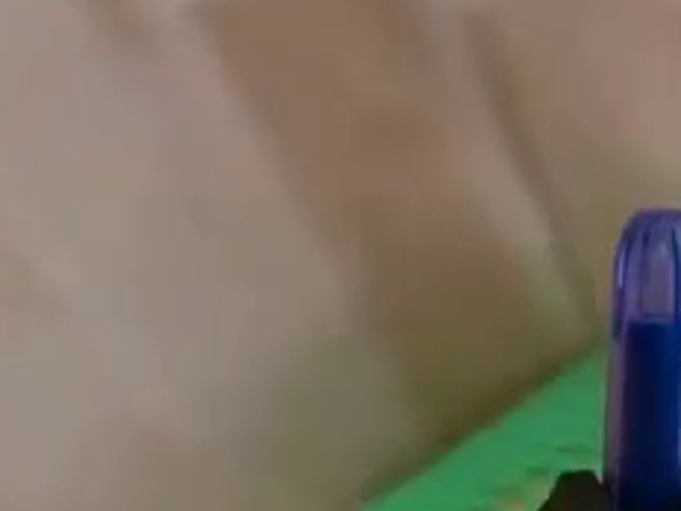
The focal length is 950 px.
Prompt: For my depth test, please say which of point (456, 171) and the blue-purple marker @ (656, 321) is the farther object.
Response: point (456, 171)

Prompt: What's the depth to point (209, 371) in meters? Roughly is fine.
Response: 0.19 metres

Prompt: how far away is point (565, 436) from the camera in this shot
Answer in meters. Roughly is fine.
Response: 0.18 metres

